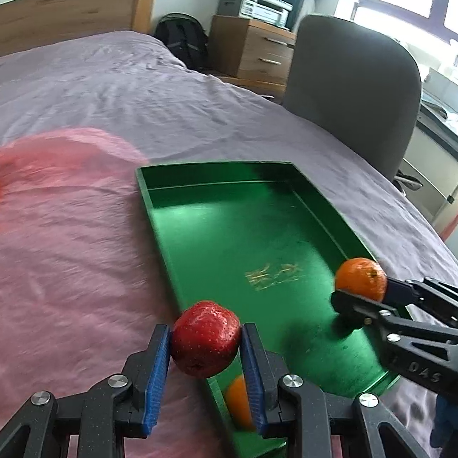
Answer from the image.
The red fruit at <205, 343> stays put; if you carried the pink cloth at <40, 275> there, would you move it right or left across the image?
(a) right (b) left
(a)
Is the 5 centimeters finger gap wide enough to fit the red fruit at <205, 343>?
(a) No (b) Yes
(b)
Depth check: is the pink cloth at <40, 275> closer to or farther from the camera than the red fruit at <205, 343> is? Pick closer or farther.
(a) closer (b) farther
(b)
